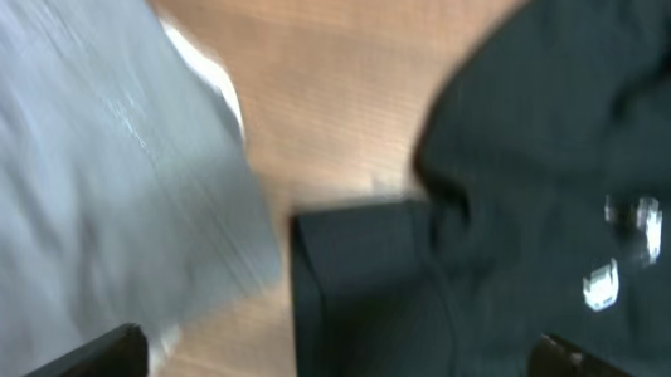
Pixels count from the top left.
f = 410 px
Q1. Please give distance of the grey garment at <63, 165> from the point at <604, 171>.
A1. 0.285 m

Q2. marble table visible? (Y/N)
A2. N

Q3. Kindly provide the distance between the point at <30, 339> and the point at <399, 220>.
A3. 0.178 m

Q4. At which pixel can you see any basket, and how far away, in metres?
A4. This photo doesn't show any basket.

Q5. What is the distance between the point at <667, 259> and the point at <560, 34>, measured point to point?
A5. 0.156 m

